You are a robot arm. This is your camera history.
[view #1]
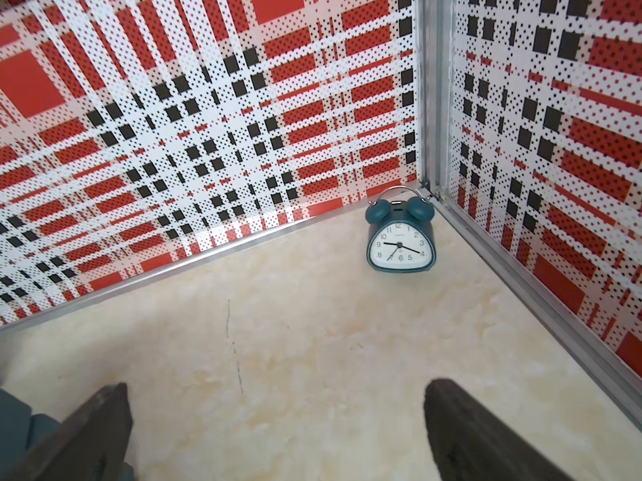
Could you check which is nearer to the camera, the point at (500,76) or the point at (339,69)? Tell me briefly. the point at (500,76)
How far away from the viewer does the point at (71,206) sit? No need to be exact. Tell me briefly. About 501 millimeters from the camera.
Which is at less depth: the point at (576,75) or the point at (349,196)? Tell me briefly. The point at (576,75), it seems.
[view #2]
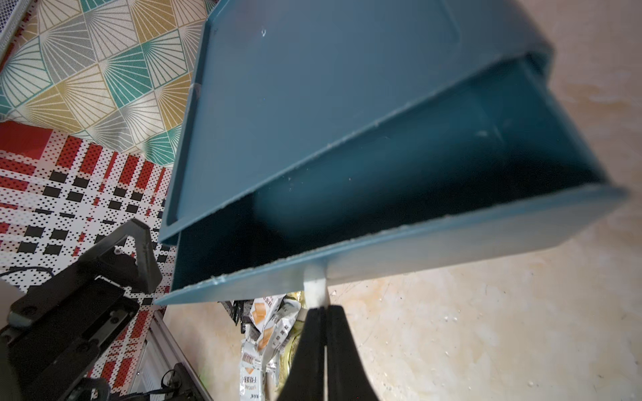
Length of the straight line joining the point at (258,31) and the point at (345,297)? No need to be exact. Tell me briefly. That's roughly 283 millimeters.
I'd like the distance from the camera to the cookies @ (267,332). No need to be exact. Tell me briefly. About 322 millimeters.
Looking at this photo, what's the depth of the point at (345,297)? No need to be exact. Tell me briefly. Estimated at 301 millimeters.
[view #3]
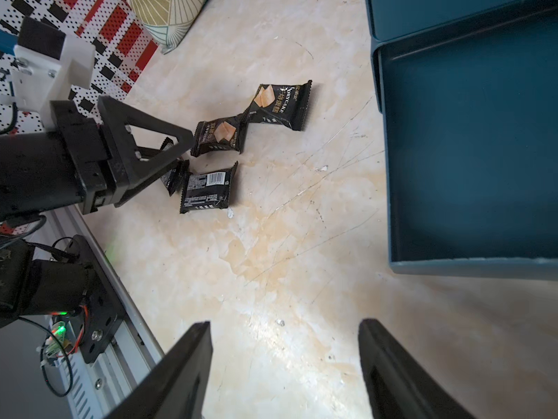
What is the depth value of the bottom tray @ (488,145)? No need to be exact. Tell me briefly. 178 millimeters.
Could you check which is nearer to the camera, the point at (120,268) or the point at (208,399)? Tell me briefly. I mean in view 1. The point at (208,399) is closer to the camera.
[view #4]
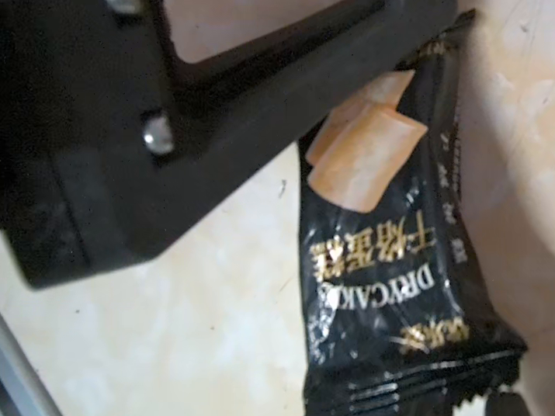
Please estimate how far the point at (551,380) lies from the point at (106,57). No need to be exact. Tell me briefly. It comes to 103 millimeters.
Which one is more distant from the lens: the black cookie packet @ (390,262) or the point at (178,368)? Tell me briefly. The point at (178,368), it's more distant.
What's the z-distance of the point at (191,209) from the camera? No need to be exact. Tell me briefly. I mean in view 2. Somewhere near 127 millimeters.
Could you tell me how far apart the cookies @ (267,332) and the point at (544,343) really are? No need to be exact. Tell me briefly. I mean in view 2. Somewhere around 304 millimeters.
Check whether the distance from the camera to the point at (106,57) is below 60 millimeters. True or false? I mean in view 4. False.
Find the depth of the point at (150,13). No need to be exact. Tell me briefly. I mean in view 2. 420 millimeters.
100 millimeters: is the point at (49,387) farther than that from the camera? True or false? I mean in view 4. True.
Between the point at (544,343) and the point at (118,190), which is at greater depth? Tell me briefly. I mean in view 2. The point at (118,190) is further away.
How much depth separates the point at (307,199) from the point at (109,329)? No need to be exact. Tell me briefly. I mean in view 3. The point at (109,329) is farther by 52 millimeters.
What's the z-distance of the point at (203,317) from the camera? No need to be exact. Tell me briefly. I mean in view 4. It's about 175 millimeters away.
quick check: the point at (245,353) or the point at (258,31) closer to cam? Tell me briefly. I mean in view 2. The point at (258,31), I think.
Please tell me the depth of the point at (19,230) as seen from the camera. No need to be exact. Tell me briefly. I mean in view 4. I'd say 94 millimeters.
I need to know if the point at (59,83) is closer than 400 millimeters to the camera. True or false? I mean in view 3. True.
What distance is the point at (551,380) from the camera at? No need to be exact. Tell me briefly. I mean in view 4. The point at (551,380) sits about 108 millimeters away.
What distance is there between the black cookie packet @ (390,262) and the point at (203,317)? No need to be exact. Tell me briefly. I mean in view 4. Straight line: 79 millimeters.
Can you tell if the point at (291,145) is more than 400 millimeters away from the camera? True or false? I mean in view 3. False.
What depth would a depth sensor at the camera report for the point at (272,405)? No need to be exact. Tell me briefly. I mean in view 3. Roughly 195 millimeters.
